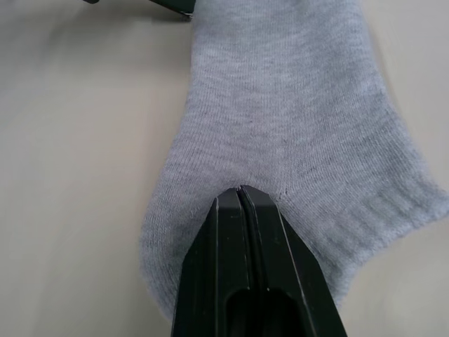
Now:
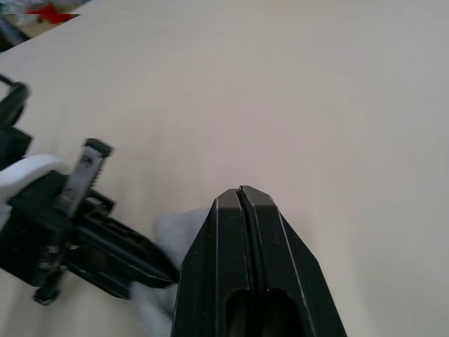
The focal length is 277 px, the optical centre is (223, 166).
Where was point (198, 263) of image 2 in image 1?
on the gripper
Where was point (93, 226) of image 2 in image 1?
moved
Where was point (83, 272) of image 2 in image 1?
moved
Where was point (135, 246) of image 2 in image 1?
moved
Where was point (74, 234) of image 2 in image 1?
moved
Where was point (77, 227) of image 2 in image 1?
moved
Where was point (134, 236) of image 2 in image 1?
moved
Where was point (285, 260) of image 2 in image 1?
on the gripper
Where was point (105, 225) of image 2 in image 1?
moved
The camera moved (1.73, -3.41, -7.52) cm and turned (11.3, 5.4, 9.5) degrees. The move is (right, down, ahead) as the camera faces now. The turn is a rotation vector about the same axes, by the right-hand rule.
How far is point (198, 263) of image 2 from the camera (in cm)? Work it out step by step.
Match in image 1: it moves with the camera, so can't triangulate
Estimated depth ≈ 6.2 cm
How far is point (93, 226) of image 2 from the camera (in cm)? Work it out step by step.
Match in image 1: it moved, so can't triangulate
Estimated depth ≈ 15.8 cm
